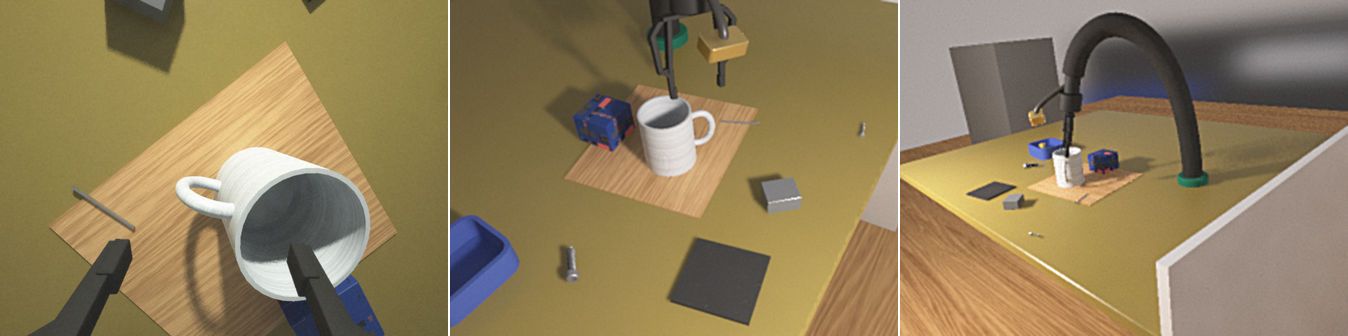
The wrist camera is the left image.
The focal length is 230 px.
* **the driver bit offset from the fingertips along pointing direction:** 97 millimeters.
* **fingertips to the mug:** 146 millimeters.
